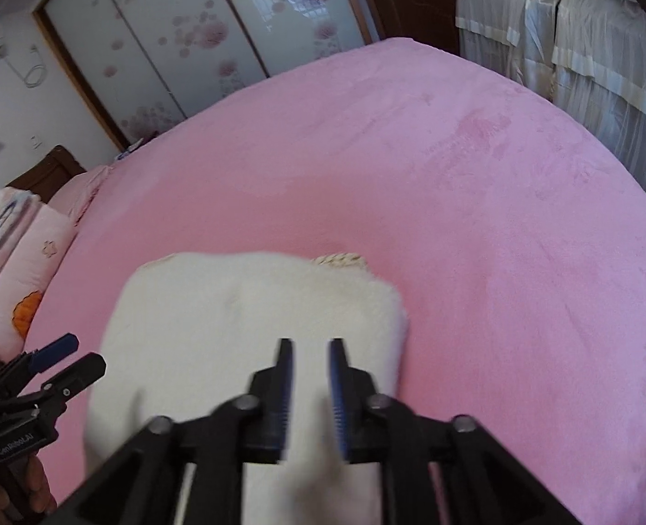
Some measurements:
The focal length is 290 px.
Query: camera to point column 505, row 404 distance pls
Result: 0.146m
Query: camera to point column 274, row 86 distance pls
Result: 0.905m
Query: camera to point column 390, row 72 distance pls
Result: 0.619m
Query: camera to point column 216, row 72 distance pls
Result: 1.524m
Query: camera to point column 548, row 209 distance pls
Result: 0.220m
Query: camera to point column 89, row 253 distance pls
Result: 0.602m
